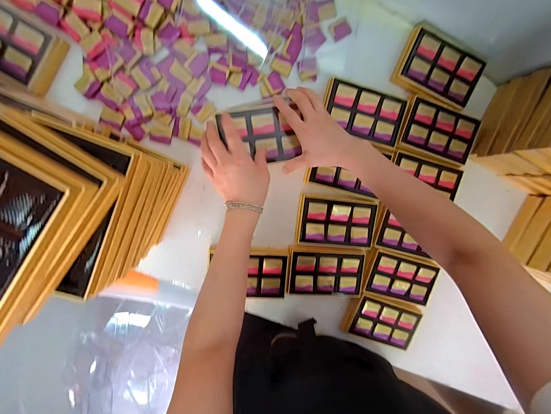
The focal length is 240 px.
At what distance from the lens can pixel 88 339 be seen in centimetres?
83.6

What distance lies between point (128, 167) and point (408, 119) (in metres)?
0.51

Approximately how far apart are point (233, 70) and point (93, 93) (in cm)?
26.2

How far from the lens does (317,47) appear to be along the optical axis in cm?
47.4

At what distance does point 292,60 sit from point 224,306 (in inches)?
18.19

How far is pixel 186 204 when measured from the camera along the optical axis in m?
0.49

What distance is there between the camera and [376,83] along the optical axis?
0.50m

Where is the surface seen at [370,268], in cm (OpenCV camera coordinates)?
(21.1, 13.7, 52.8)

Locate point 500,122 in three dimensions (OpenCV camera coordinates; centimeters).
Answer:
(46.9, -17.5, 49.4)

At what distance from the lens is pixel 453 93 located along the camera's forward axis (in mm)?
485

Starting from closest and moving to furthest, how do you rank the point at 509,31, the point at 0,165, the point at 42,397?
the point at 0,165
the point at 509,31
the point at 42,397

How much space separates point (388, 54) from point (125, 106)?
525 mm

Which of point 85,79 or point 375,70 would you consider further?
point 375,70

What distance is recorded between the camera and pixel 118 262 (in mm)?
303

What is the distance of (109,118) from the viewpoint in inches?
17.62

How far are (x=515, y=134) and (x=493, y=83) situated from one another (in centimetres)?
16.9

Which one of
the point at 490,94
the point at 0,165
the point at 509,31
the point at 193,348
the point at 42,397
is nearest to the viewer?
the point at 0,165

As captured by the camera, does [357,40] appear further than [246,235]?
Yes

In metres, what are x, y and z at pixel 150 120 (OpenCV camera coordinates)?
(-0.241, -0.166, 0.457)

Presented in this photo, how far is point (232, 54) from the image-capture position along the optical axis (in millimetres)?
446

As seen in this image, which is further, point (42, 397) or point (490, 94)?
point (42, 397)

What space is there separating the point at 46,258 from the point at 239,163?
0.728 feet

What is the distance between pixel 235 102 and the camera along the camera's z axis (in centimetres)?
47.3
